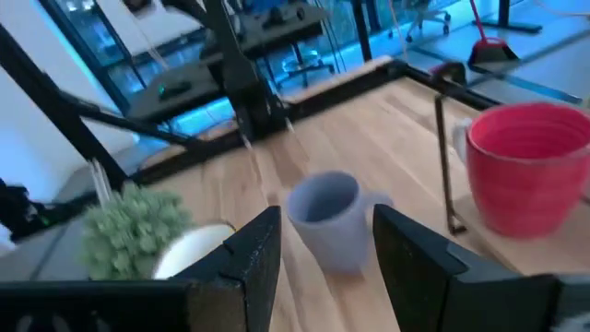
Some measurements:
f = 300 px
A point one quarter of the way from the blue-grey ceramic mug @ (328, 203) toward the red mug @ (523, 146) lies on which side of the blue-grey ceramic mug @ (328, 203), left or right?
right

A box must be placed so both the blue-grey ceramic mug @ (328, 203) and the red mug @ (523, 146) are to its right in the image. Which one should it sit just beside, the blue-grey ceramic mug @ (328, 203) or the red mug @ (523, 146)?
the blue-grey ceramic mug

